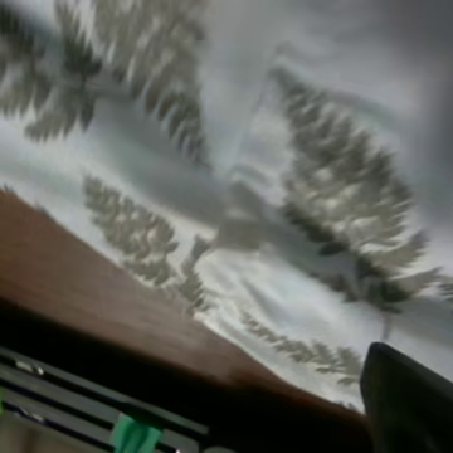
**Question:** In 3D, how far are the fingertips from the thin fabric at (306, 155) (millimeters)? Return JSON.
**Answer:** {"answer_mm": 78}

